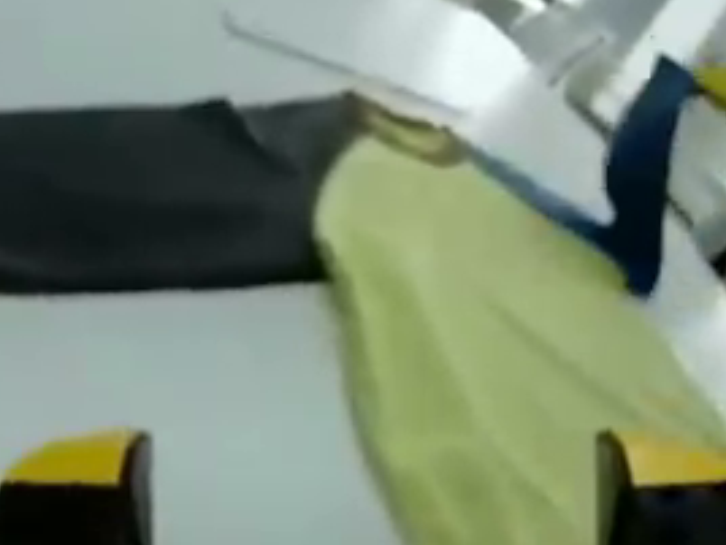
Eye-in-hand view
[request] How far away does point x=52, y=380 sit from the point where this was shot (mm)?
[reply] 177
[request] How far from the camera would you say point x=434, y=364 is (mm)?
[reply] 291
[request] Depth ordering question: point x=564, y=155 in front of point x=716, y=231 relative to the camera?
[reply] yep
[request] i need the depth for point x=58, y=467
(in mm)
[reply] 86
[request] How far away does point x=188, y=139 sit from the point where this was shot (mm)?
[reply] 306
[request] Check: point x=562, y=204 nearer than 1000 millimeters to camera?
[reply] yep
